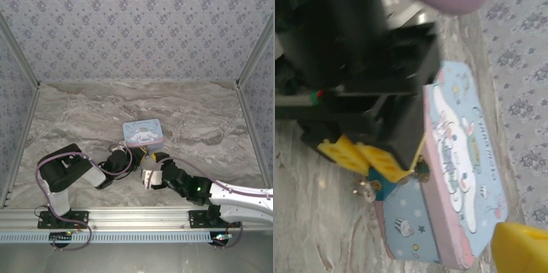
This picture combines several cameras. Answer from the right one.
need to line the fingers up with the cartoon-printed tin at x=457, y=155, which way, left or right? The answer is right.
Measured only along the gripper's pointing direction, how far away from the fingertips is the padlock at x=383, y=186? About 88 millimeters, forward only.
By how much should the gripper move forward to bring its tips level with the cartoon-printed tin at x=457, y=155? About 136 millimeters, forward only.
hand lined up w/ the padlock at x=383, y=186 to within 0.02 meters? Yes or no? no
